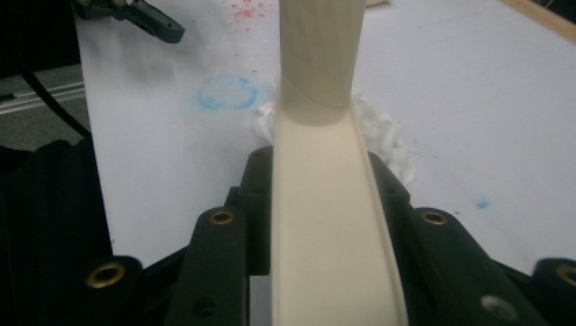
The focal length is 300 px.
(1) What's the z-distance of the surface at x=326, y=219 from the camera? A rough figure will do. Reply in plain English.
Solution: The camera is 76 mm from the surface at x=326, y=219.
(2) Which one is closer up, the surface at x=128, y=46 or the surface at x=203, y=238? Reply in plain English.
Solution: Pretty sure it's the surface at x=203, y=238.
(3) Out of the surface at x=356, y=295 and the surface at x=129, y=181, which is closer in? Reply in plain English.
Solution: The surface at x=356, y=295 is nearer.
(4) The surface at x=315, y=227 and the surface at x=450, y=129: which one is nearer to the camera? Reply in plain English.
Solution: The surface at x=315, y=227 is nearer.
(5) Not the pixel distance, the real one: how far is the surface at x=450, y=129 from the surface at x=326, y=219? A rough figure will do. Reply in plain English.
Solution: My estimate is 211 mm.
